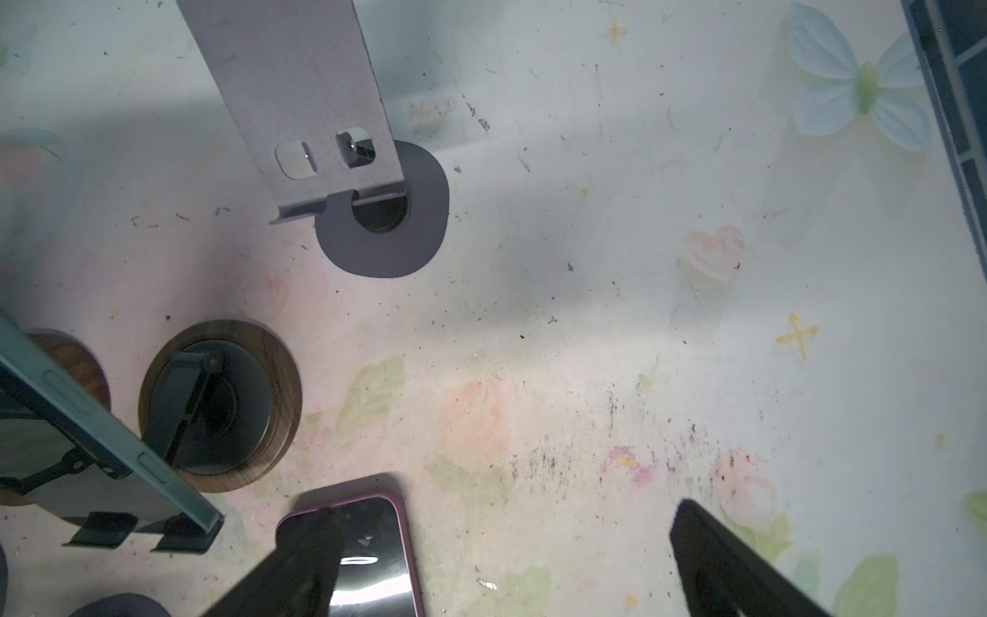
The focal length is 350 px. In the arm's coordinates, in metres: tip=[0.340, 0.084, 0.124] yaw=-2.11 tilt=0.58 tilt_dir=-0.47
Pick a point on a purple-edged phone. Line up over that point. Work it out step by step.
Purple-edged phone: at (375, 590)
Where the gripper would land: (508, 436)
Offset right in the picture ~ -0.074 m
Offset up in the picture ~ -0.076 m
Picture right, in the arm's axes = (cos(yaw), sin(yaw)) = (cos(-2.11), sin(-2.11)) = (-0.513, -0.858)
Picture up, in the arm's axes = (-sin(yaw), cos(yaw)) = (0.858, -0.513)
Move = offset right * picture right + offset up * picture up = -0.074 * (-0.513, -0.858) + (-0.076) * (0.858, -0.513) = (-0.027, 0.102) m
Target = tip + move = (0.340, 0.084) + (-0.027, 0.102) = (0.313, 0.186) m
Length of the move = sqrt((-0.027)**2 + 0.102**2) = 0.106 m
Lined up before moving (within 0.02 m)? 0.106 >= 0.02, so no
